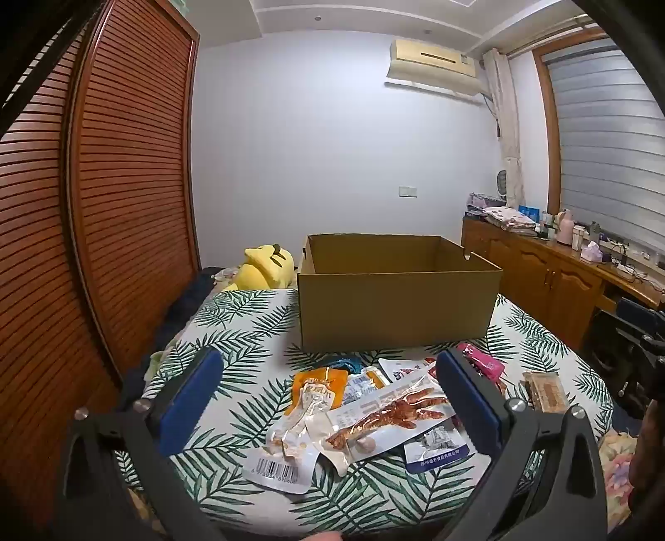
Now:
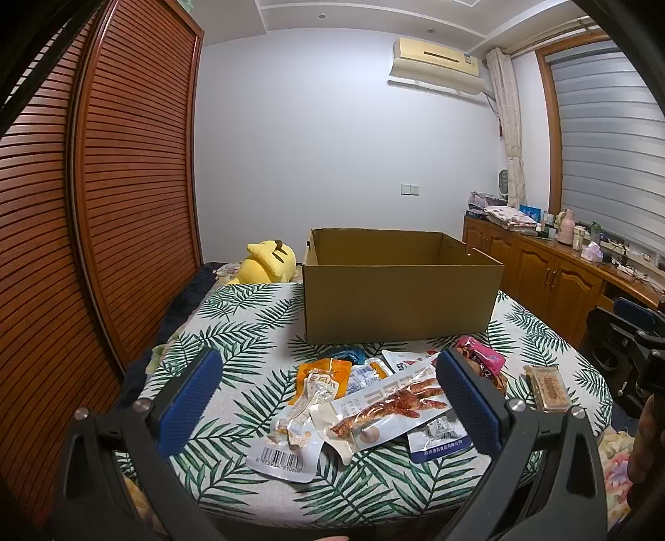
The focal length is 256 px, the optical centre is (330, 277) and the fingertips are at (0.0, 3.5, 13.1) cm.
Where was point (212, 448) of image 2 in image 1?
[208, 459]
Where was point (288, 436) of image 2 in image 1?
[283, 447]
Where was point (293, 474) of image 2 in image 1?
[288, 485]
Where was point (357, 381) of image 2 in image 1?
[353, 391]
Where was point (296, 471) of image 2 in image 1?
[291, 482]
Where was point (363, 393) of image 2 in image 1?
[359, 403]
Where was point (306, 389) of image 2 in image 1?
[302, 399]
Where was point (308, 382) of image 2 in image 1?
[303, 392]
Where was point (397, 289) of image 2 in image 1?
[393, 298]
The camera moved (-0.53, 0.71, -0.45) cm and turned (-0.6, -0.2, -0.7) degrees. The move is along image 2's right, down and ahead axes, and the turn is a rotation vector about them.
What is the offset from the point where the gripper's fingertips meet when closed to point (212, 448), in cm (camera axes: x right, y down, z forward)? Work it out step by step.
Match in image 1: (208, 459)
Lens distortion: too large to triangulate
Estimated depth ≈ 18.9 cm
Right of the camera ≈ -11.6 cm
Down from the camera ≈ 16.8 cm
From the fingertips = (right, down, depth) - fingertips = (-11.6, 16.8, 18.9) - (0.0, 3.5, 13.1) = (-11.6, 13.3, 5.8) cm
Would closing now pinch that exact spot? no
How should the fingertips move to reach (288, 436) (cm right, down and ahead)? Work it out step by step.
Match in image 1: (283, 447)
Lens distortion: too large to triangulate
Estimated depth ≈ 19.6 cm
Right of the camera ≈ -3.8 cm
Down from the camera ≈ 14.3 cm
From the fingertips = (right, down, depth) - fingertips = (-3.8, 14.3, 19.6) - (0.0, 3.5, 13.1) = (-3.8, 10.8, 6.5) cm
Would closing now pinch that exact spot? no
